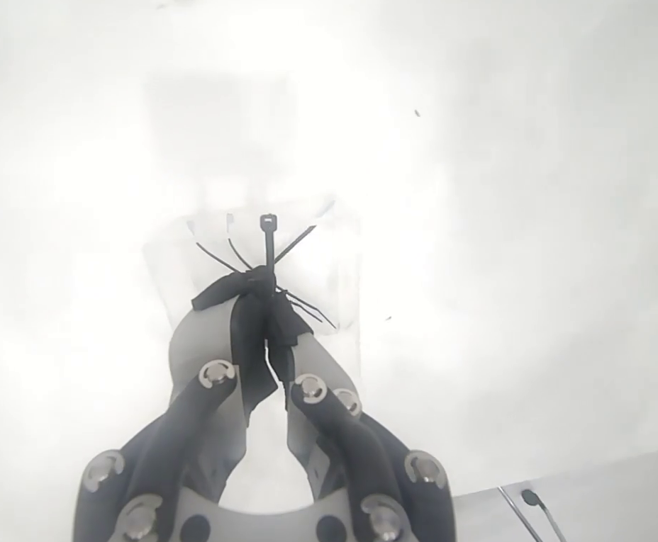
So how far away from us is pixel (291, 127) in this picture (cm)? 15.7cm
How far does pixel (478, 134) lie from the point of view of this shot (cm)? 17.5cm
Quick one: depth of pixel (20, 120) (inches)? 5.2in
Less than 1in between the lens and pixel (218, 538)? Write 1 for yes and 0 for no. 0
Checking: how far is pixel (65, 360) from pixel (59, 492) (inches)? 6.6in
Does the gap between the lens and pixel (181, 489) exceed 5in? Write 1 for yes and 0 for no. 0
